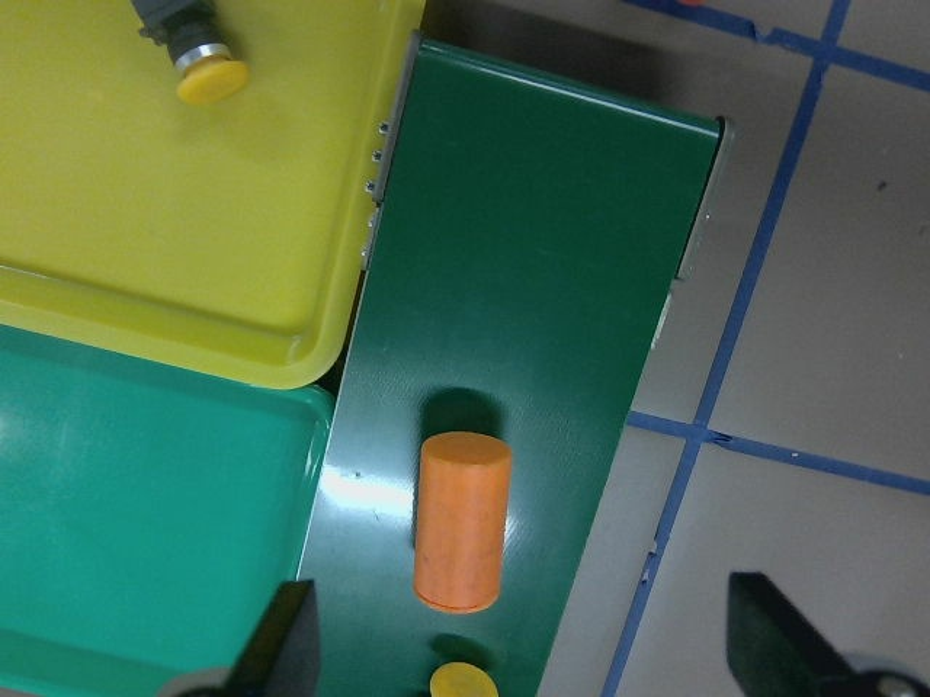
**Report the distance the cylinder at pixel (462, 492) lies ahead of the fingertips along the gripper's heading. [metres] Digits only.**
0.170

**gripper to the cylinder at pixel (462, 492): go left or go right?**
left

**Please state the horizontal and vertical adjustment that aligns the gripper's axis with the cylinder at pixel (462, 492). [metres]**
0.015 to the left / 0.032 down

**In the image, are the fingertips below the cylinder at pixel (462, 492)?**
yes

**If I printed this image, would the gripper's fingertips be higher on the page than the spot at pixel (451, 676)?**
yes

